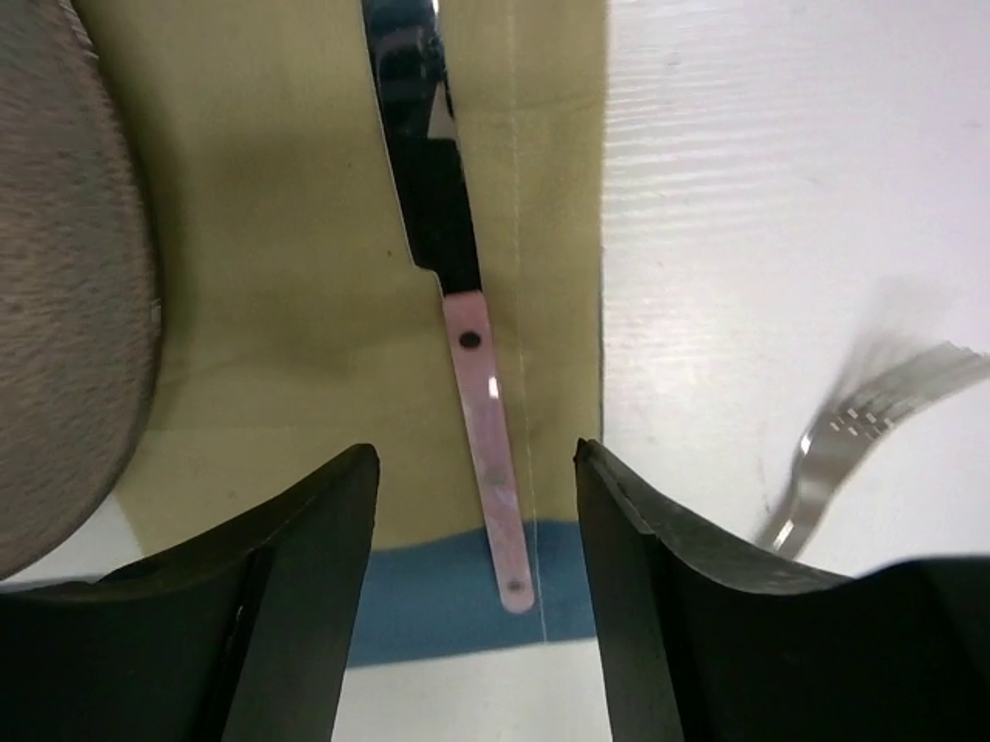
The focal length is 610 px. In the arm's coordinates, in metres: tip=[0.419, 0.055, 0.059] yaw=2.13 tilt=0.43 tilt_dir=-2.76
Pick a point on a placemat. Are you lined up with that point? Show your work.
Placemat: at (294, 309)
Spot straight below the gripper: (470, 393)
Offset right in the picture: about -0.046 m
Offset up in the picture: about 0.028 m
Picture right, in the arm's axes = (cos(yaw), sin(yaw)) = (cos(2.13), sin(2.13)) = (-0.531, 0.848)
Picture up, in the arm's axes = (-sin(yaw), cos(yaw)) = (-0.848, -0.531)
Move = offset right * picture right + offset up * picture up = -0.046 * (-0.531, 0.848) + 0.028 * (-0.848, -0.531) = (0.001, -0.054) m
Goal = tip + move = (0.419, 0.055) + (0.001, -0.054) = (0.420, 0.001) m
Length of the move = sqrt(0.001^2 + (-0.054)^2) = 0.054 m
Lined up (within 0.02 m)? 0.054 >= 0.02, so no
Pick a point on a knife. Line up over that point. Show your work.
Knife: at (438, 217)
Spot straight below the gripper: (470, 393)
Offset right in the picture: about -0.007 m
Offset up in the picture: about 0.051 m
Picture right, in the arm's axes = (cos(yaw), sin(yaw)) = (cos(2.13), sin(2.13)) = (-0.531, 0.848)
Picture up, in the arm's axes = (-sin(yaw), cos(yaw)) = (-0.848, -0.531)
Move = offset right * picture right + offset up * picture up = -0.007 * (-0.531, 0.848) + 0.051 * (-0.848, -0.531) = (-0.040, -0.033) m
Goal = tip + move = (0.419, 0.055) + (-0.040, -0.033) = (0.379, 0.022) m
Length of the move = sqrt((-0.040)^2 + (-0.033)^2) = 0.052 m
Already lined up (within 0.02 m)? 0.052 >= 0.02, so no
